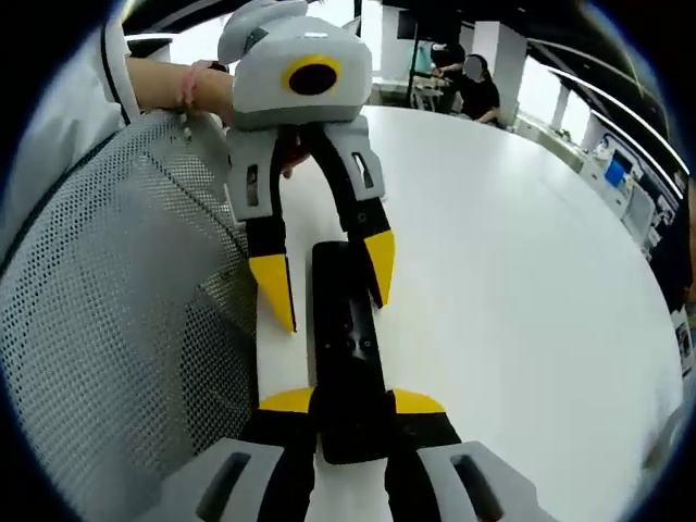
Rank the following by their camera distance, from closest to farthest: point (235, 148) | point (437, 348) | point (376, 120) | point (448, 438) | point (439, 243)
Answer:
1. point (448, 438)
2. point (235, 148)
3. point (437, 348)
4. point (439, 243)
5. point (376, 120)

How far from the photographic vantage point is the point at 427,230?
207mm

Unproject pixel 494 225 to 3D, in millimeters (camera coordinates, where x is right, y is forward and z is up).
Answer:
(164, 219, 59)

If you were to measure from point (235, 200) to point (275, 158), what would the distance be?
1.46 inches

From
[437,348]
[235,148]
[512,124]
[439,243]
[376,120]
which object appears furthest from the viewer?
[512,124]

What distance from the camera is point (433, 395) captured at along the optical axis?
0.390 feet

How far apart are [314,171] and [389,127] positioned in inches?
10.60

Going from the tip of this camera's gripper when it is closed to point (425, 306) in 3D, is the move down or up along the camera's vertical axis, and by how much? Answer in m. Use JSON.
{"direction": "up", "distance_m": 0.035}

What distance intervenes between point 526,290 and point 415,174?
200mm

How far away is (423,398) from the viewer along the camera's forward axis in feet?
0.298

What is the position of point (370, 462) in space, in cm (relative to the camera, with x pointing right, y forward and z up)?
(1.1, 9.2, -9.8)

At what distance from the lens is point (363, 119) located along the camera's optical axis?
0.131 m

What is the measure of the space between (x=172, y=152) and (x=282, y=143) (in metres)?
0.113

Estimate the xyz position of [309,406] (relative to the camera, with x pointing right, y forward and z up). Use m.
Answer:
(-0.018, 0.087, -0.056)

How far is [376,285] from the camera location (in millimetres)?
151

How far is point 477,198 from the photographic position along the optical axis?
0.252 meters

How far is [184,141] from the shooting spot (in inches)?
5.62

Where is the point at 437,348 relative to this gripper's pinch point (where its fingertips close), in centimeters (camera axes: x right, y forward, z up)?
(4.6, 1.0, 0.9)

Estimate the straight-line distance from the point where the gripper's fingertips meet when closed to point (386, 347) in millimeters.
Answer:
20

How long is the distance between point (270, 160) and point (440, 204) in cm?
18.9

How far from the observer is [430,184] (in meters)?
0.262

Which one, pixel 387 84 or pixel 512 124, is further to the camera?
pixel 512 124

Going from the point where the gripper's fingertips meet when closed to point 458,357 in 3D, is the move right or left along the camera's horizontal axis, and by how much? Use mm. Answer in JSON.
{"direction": "right", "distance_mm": 60}

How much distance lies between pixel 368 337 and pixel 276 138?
0.442 ft

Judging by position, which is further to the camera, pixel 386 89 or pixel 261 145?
pixel 386 89

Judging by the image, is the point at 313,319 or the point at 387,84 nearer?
the point at 313,319

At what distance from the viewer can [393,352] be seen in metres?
0.136
